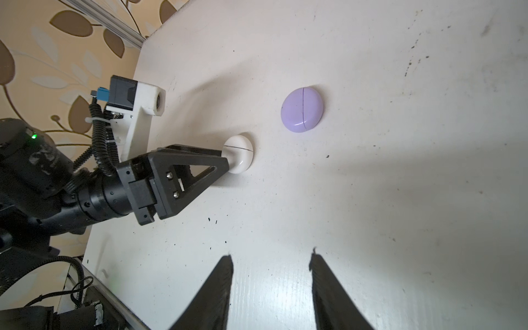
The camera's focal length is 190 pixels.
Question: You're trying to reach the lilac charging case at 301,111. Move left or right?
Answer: right

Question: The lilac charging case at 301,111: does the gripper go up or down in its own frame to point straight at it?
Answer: up

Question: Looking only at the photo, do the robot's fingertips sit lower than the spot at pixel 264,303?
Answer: no

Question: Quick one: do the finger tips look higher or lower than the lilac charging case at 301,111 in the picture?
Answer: lower

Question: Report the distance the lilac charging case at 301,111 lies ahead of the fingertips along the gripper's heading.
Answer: approximately 5.5 in

